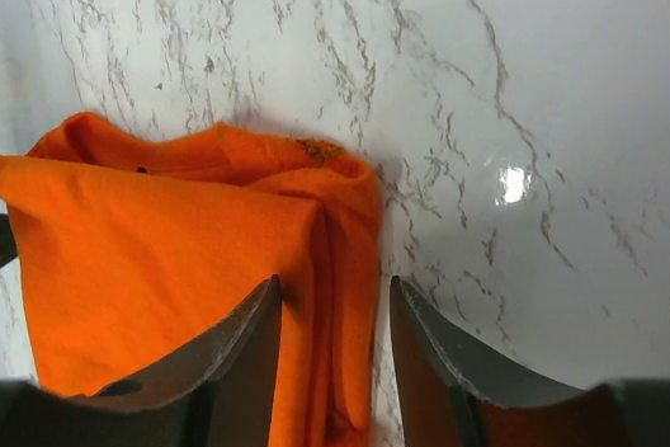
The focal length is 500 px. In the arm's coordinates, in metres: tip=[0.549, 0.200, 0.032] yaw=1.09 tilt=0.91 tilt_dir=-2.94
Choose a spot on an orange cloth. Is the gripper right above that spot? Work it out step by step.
Orange cloth: pixel (136, 259)
Going straight down, the gripper lands at: (350, 286)
Gap right in the picture ≈ -0.095 m
Gap up in the picture ≈ -0.003 m
Picture right, in the arm's axes = (cos(yaw), sin(yaw)) = (cos(1.09), sin(1.09)) = (0.462, 0.887)
Picture up, in the arm's axes = (-sin(yaw), cos(yaw)) = (-0.887, 0.462)
Move = gap right × picture right + gap up × picture up = -0.095 × (0.462, 0.887) + (-0.003) × (-0.887, 0.462) = (-0.041, -0.086) m
Goal = tip + move = (0.549, 0.200) + (-0.041, -0.086) = (0.508, 0.114) m
Distance to move = √((-0.041)² + (-0.086)²) = 0.095 m
Lined up (within 0.02 m)? 0.095 ≥ 0.02, so no
